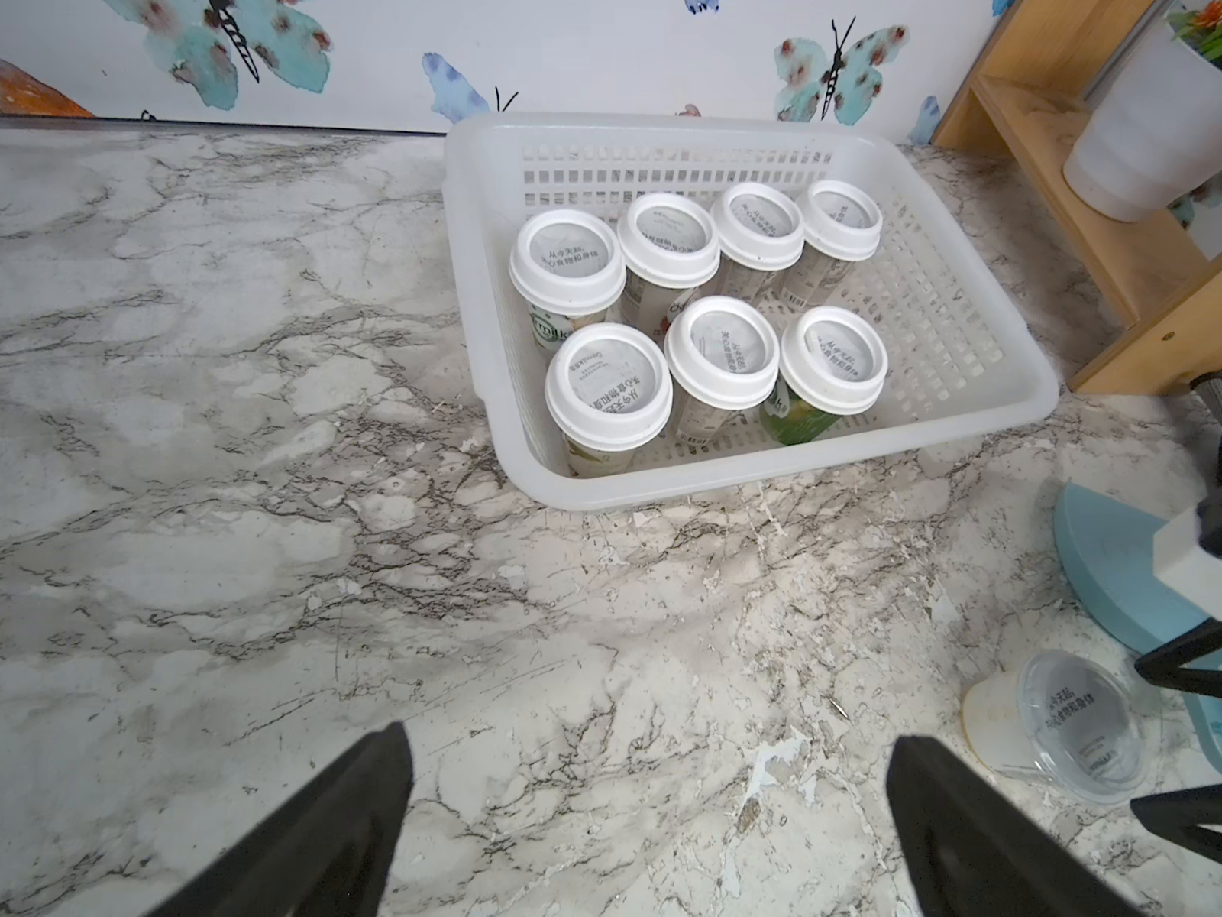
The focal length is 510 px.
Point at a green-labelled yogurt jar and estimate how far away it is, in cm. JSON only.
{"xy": [835, 361], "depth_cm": 31.5}
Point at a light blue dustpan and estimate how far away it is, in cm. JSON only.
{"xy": [1105, 533], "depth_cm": 39.1}
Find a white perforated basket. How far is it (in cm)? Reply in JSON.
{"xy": [972, 380], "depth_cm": 34.1}
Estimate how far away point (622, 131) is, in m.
0.354
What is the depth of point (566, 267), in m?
0.320
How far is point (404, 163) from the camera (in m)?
0.445
